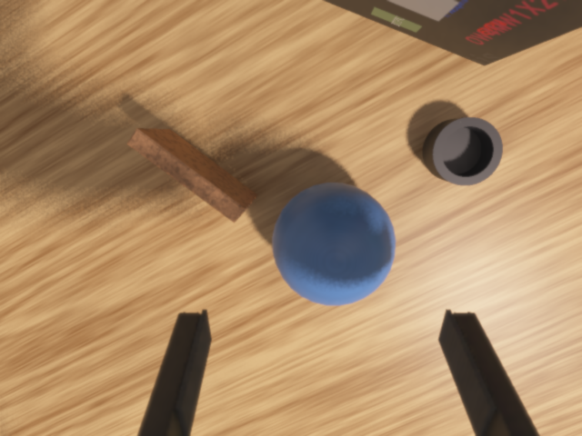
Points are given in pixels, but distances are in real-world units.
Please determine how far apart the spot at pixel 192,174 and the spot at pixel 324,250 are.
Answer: 64 mm
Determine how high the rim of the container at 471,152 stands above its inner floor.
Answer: 14 mm
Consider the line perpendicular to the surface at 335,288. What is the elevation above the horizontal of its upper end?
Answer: 66°
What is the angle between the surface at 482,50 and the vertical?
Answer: 0°
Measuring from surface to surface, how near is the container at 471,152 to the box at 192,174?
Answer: 87 mm
